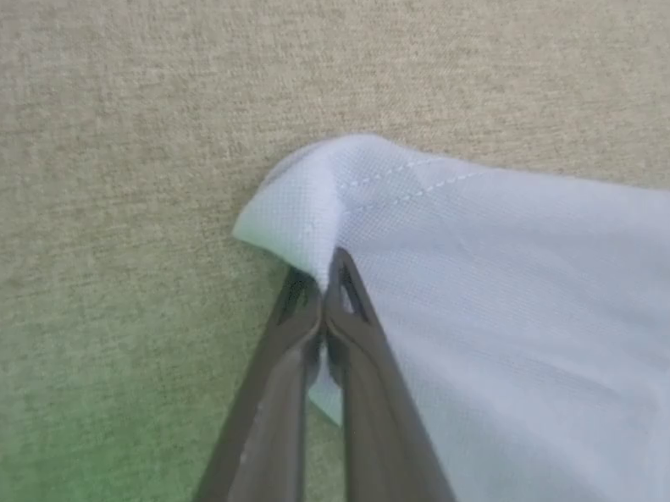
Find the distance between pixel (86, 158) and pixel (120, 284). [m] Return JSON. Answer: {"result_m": 0.028}
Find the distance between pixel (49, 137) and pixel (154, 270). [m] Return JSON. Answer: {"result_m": 0.036}
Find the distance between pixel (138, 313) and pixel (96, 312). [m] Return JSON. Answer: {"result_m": 0.008}
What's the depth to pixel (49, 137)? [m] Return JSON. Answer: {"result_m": 0.081}
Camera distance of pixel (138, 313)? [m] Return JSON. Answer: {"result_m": 0.084}
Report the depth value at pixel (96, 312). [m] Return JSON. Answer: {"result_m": 0.081}
